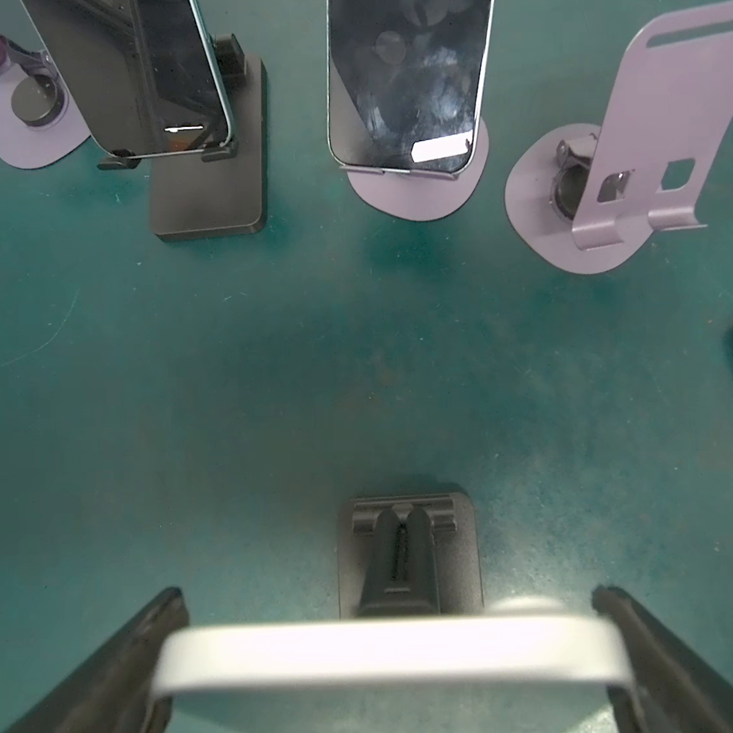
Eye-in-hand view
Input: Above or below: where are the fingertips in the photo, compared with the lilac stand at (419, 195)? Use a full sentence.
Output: The fingertips appear below the lilac stand at (419, 195) in the photo.
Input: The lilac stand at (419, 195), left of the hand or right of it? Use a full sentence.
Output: Compared with the jaws, the lilac stand at (419, 195) is off to the right.
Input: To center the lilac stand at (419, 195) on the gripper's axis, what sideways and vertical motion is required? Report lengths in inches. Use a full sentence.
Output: The alignment correction needed for the lilac stand at (419, 195) in the gripper's frame is 0.9 inches to the right and 2.2 inches up.
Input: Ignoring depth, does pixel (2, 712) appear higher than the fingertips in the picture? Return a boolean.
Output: False.
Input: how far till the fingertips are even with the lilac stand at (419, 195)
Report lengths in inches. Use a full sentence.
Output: Along where the gripper points, the separation between its tips and the lilac stand at (419, 195) is 8.4 inches.
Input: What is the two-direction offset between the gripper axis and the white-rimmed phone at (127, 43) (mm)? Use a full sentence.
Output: To line the gripper up with the white-rimmed phone at (127, 43) in its own frame, it should move 110 millimeters to the left and 119 millimeters up.
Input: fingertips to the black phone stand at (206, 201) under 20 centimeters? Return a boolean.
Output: False
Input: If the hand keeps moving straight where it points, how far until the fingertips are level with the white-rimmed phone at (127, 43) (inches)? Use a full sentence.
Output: The along-axis distance from the fingertips to the white-rimmed phone at (127, 43) works out to 6.7 inches.
